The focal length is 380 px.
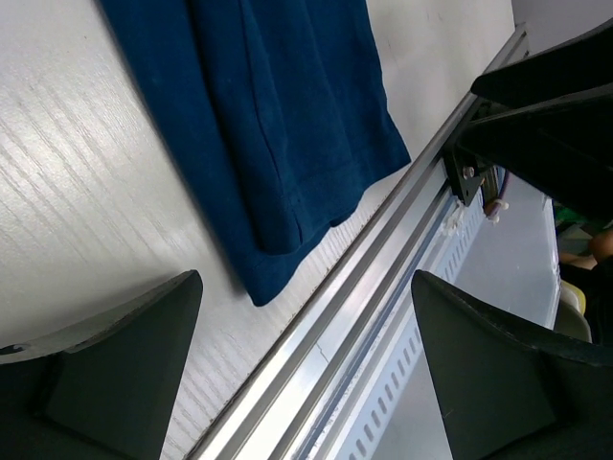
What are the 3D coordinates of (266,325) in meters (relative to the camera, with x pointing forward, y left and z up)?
(0.190, 0.015, -0.046)

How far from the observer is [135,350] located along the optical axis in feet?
0.31

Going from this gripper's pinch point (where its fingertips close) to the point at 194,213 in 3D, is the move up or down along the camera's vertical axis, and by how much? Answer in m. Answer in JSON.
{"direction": "up", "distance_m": 0.027}

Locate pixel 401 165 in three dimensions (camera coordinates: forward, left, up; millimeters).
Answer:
(262, -75, 50)

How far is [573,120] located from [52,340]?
21.3cm

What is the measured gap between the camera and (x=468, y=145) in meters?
0.20

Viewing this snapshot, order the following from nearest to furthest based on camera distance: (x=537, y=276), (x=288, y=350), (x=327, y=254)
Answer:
(x=288, y=350) < (x=327, y=254) < (x=537, y=276)

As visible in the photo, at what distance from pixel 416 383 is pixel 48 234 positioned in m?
0.28

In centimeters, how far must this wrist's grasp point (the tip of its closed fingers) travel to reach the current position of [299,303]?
6.1

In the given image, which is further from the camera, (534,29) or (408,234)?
(534,29)

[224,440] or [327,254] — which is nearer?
[224,440]

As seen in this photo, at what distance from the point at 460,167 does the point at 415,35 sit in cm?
12.2

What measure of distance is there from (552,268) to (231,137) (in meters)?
0.81

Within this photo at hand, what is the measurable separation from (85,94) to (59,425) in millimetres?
106

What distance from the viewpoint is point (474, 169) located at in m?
0.36

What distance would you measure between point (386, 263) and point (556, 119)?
0.453 feet

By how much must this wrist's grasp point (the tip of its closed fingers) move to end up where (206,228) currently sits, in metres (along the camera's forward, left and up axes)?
(0.014, 0.037, 0.020)

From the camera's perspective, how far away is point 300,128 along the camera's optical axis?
187 mm

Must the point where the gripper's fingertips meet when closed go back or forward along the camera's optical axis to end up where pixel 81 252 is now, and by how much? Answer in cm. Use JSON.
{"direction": "back", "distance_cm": 2.2}

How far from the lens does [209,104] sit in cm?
15.5

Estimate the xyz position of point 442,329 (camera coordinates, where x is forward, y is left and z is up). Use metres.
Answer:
(0.114, -0.045, -0.029)

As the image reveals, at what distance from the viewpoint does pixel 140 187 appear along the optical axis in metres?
0.14

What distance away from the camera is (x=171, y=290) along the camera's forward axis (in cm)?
12.0

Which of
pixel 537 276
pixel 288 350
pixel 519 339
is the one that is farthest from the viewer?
pixel 537 276

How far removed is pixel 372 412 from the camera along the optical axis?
255 millimetres

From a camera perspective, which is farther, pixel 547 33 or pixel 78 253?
pixel 547 33

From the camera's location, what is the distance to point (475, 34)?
0.41m
